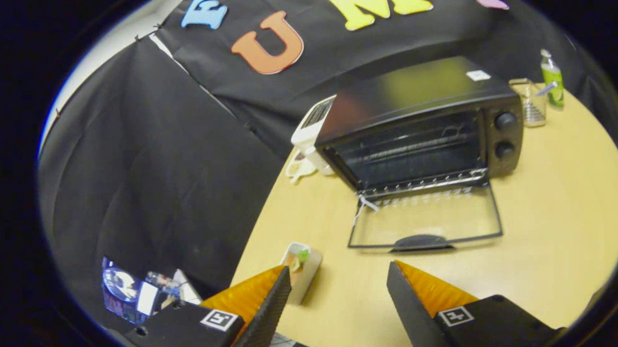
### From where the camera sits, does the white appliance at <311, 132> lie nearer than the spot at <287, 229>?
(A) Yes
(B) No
A

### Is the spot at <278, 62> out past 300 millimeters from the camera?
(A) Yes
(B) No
A

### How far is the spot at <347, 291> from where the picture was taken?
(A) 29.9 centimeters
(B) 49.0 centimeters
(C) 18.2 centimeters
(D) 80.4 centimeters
A

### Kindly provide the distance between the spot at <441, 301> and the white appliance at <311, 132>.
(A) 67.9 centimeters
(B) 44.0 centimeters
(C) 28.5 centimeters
B

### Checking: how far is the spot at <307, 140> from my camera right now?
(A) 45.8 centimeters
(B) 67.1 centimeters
A

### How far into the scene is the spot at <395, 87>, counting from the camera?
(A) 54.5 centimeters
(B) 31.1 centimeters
B

